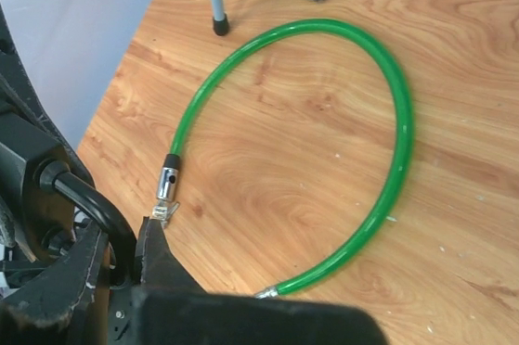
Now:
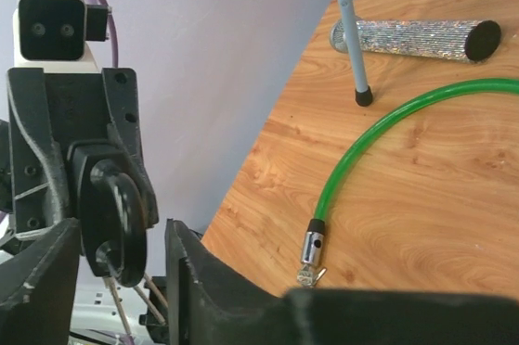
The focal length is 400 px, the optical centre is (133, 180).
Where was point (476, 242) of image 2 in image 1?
[301, 182]
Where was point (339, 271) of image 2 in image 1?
[190, 206]
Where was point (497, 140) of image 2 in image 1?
[326, 83]
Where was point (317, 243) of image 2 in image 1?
[172, 179]
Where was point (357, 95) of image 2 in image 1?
[215, 23]
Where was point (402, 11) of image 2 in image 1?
out of view
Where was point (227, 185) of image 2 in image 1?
[93, 110]
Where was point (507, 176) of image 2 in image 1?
[330, 120]
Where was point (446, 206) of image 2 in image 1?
[281, 146]
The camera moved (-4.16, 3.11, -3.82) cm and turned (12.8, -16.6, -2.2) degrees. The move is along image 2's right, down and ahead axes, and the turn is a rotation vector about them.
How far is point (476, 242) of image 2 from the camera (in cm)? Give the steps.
In image 1: (301, 182)
Lens distortion: too large to triangulate
Estimated depth ~ 33.4 cm
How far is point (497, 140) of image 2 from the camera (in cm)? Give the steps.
In image 1: (326, 83)
Lens distortion: small
Corrected for the turn = (326, 83) rotated by (-12.8, 16.6, 2.2) degrees = (491, 175)
Disparity in y = 175 - 140 = 35 px
Pixels from centre = 175 - 180 = -5 px
Depth = (focal length * move down - pixels from centre * move ahead) / disparity = (400 * 3.11 - (-5) * (-3.82)) / 35 = (1244 - 19.1) / 35 = 1224.9 / 35 = 35.0 cm
